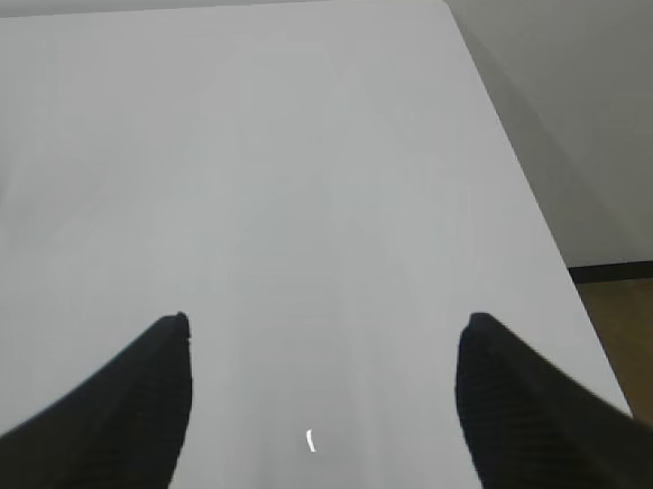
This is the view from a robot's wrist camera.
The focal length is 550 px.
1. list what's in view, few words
two dark gripper fingers, pale tabletop, small white fleck, wall, strip of brown floor
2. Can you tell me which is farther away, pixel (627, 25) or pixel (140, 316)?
Pixel (627, 25)
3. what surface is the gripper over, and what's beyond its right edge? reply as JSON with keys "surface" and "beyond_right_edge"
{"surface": "smooth pale grey tabletop", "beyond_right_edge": ["grey wall", "dark baseboard", "brown floor"]}
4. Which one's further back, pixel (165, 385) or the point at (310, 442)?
The point at (310, 442)
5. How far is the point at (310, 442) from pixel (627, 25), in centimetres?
Approx. 69.3 cm
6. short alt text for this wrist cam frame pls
Gripper over a nearly bare pale surface
